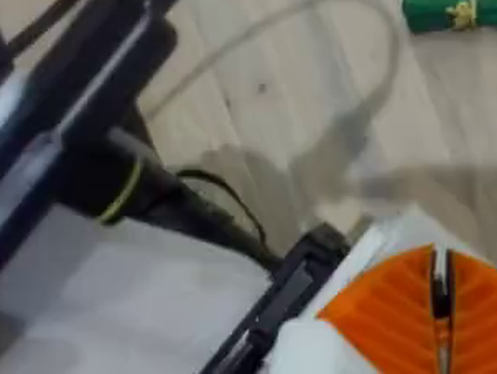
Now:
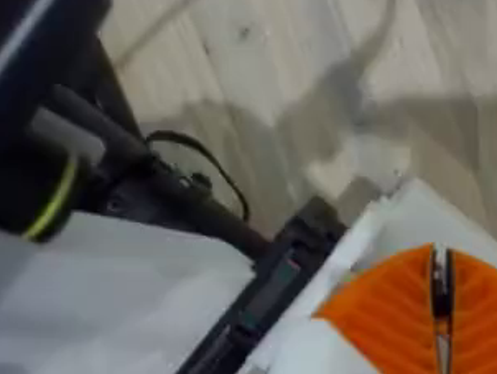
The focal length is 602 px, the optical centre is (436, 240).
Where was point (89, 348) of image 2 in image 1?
[131, 338]
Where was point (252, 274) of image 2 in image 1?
[268, 284]
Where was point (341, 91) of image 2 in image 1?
[348, 138]
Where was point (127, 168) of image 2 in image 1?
[160, 197]
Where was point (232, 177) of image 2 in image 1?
[251, 210]
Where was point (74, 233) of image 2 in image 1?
[126, 232]
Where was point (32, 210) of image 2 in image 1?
[106, 197]
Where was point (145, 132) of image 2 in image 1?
[172, 172]
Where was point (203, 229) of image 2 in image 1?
[228, 244]
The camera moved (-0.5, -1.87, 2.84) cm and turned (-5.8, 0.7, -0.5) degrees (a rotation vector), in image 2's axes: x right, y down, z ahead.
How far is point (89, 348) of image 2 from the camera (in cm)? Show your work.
Match in image 1: (131, 338)
Lens distortion: small
Corrected for the turn = (131, 338) rotated by (5.8, -0.7, 0.5) degrees = (125, 274)
Shift in y = 274 - 348 = -74 px
Pixels from centre = 274 - 240 = 34 px
Depth = (focal length * move down - pixels from centre * move ahead) / shift = (602 * (-1.87) - 34 * 2.84) / (-74) = (-1125.74 - 96.56) / (-74) = -1222.3 / (-74) = 16.5 cm
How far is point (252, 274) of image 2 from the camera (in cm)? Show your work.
Match in image 1: (268, 284)
Lens distortion: small
Corrected for the turn = (268, 284) rotated by (5.8, -0.7, 0.5) degrees = (260, 222)
Shift in y = 222 - 274 = -52 px
Pixels from centre = 222 - 240 = -18 px
Depth = (focal length * move down - pixels from centre * move ahead) / shift = (602 * (-1.87) - (-18) * 2.84) / (-52) = (-1125.74 - (-51.12)) / (-52) = -1074.62 / (-52) = 20.7 cm
